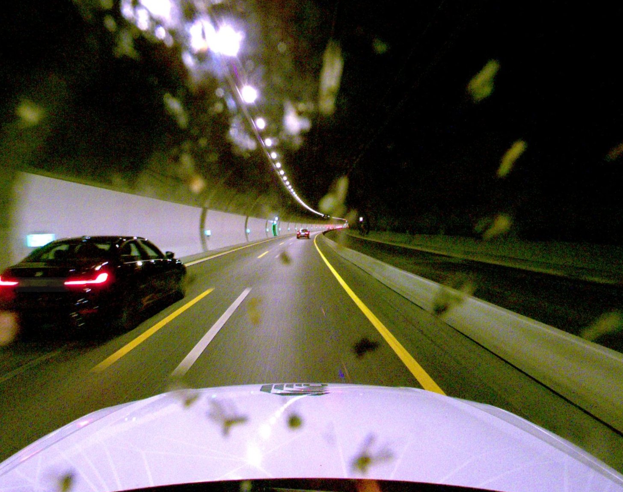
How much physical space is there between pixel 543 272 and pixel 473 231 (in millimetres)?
10476

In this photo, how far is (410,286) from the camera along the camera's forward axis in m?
8.79

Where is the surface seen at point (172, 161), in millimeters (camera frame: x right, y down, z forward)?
(-6350, -3810, 18341)

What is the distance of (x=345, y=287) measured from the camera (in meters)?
10.8

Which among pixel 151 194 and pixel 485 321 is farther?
pixel 151 194

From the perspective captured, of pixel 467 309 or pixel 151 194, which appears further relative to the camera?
pixel 151 194

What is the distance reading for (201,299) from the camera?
358 inches

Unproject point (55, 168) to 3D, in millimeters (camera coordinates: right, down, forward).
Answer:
(-7032, -2099, 10913)

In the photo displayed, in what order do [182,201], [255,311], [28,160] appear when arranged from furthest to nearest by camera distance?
[182,201]
[28,160]
[255,311]

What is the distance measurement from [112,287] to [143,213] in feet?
44.1

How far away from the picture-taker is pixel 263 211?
59.7m

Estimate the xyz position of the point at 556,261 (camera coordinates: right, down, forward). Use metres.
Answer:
(9.05, 0.55, 16.01)

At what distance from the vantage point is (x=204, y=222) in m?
29.7

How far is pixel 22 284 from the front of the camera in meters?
4.30

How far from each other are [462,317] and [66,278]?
17.1 ft

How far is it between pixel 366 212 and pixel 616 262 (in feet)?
174

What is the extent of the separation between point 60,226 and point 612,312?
526 inches

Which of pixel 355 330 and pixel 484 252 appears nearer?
pixel 355 330

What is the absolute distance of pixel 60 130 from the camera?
10.3 metres

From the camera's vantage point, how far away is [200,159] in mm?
21510

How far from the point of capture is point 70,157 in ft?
37.3

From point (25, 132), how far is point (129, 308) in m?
5.19

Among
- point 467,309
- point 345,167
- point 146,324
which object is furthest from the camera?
point 345,167
